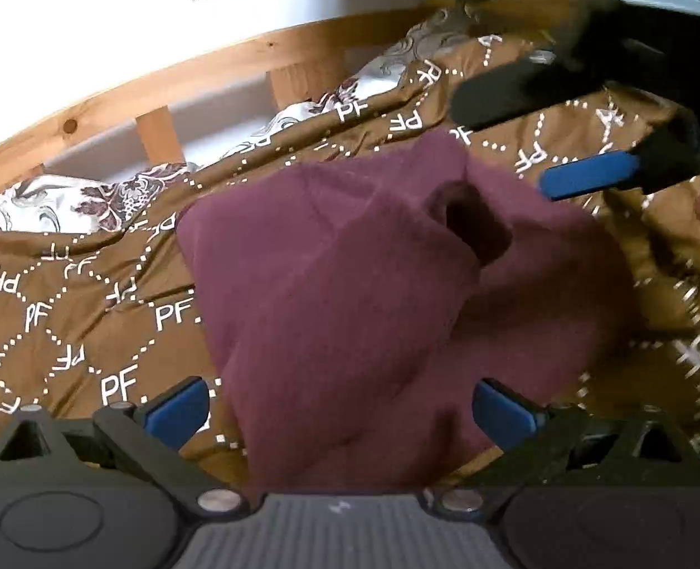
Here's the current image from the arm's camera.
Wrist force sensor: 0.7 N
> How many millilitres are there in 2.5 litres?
There are 2500 millilitres in 2.5 litres.
> Can you tell how far the floral sheet near (59, 206) is from the camera?
39.2 cm
> Figure out whether the spot at pixel (63, 137) or the brown patterned bedspread near (31, 317) is nearer the camera.
the brown patterned bedspread near (31, 317)
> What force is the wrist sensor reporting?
The wrist sensor is reporting 0.7 N.
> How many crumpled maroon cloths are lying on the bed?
There is one maroon cloth on the bed.
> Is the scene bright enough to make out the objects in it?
Yes, it's well lit.
> What's the depth of the spot at pixel (156, 10) in this frame?
42.7 cm
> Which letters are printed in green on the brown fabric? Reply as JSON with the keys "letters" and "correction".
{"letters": "PF", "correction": "The letters are white, not green."}
